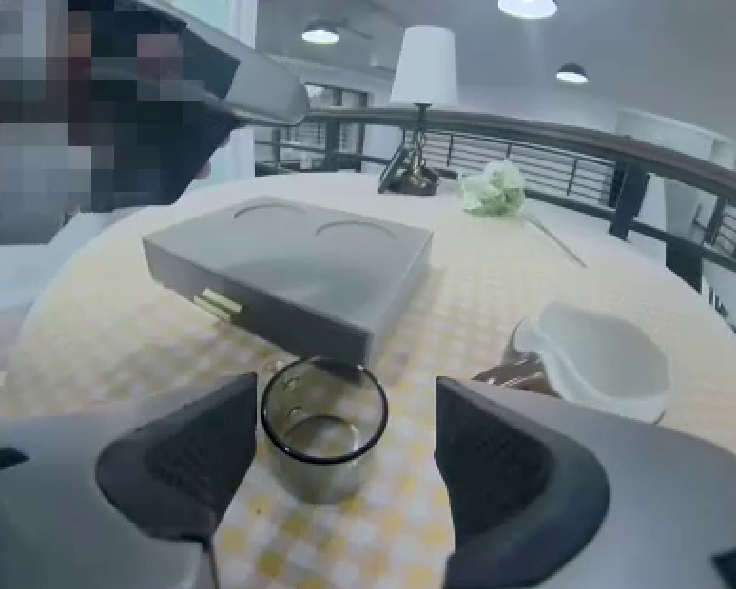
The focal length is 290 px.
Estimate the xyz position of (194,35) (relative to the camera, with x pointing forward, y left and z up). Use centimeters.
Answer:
(7.4, 7.0, 10.2)

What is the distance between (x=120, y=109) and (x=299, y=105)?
8.7cm

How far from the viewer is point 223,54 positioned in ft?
0.280

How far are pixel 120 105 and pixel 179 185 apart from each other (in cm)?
5.9

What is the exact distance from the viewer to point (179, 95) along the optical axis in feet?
0.280

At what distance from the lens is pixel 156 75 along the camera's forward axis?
2.98 inches

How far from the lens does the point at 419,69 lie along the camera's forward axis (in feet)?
1.582

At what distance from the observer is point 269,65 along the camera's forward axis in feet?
0.332

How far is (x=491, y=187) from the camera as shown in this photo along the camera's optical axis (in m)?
0.506

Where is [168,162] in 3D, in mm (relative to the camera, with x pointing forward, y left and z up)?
(117, 104, 65)

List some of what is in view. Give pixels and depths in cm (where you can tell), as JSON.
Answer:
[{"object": "table lamp", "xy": [423, 105], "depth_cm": 54.0}, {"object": "tray", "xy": [290, 261]}, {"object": "cup", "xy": [324, 428]}]

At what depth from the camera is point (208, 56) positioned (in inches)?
3.23

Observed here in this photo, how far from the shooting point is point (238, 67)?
93mm
